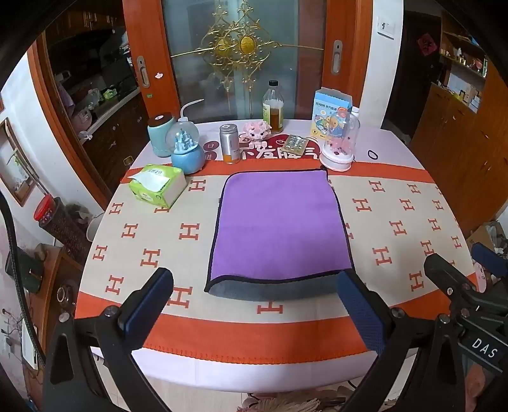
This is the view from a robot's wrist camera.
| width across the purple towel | 29.1 cm |
